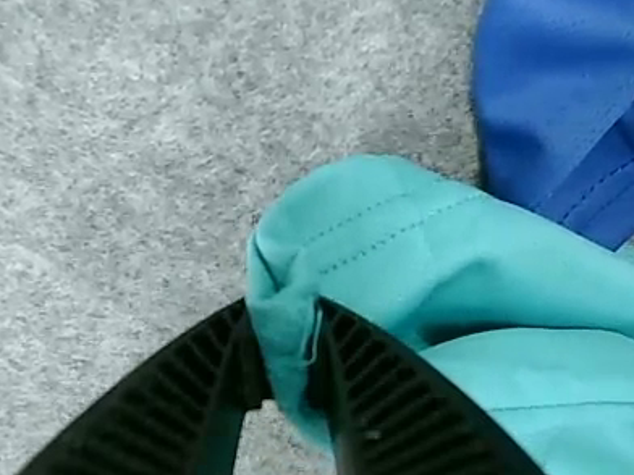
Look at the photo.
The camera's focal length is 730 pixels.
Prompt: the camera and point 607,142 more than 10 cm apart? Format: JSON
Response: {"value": true}

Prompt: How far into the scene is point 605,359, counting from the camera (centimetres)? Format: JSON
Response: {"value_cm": 15.9}

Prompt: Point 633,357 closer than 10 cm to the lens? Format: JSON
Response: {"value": false}

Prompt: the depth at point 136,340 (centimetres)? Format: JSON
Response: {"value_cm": 20.4}

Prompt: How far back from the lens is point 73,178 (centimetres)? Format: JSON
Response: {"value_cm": 17.5}

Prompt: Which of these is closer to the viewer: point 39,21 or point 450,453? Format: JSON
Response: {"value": "point 450,453"}

